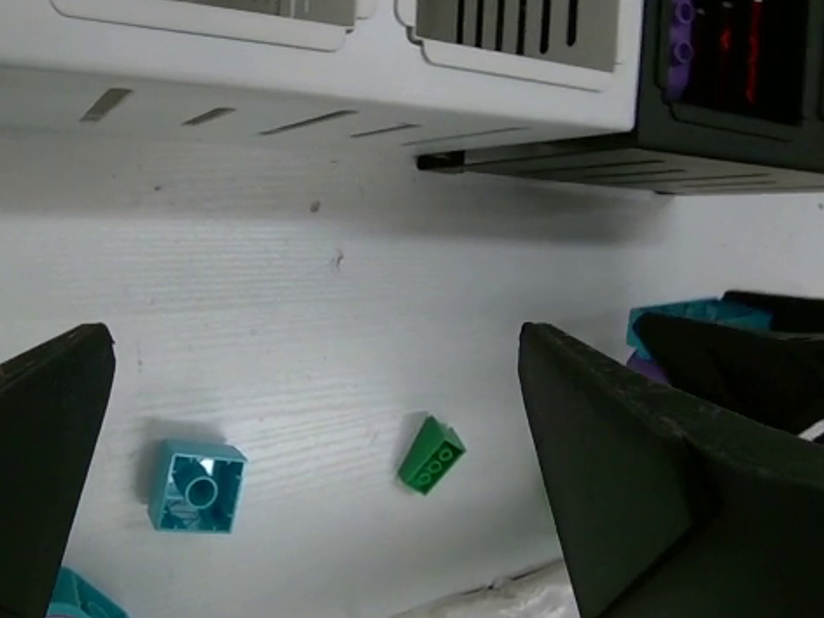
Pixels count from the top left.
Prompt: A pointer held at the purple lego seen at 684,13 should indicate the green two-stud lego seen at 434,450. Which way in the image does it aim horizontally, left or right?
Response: Left.

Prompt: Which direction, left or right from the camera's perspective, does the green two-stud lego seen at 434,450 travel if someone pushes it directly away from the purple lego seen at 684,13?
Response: Left.

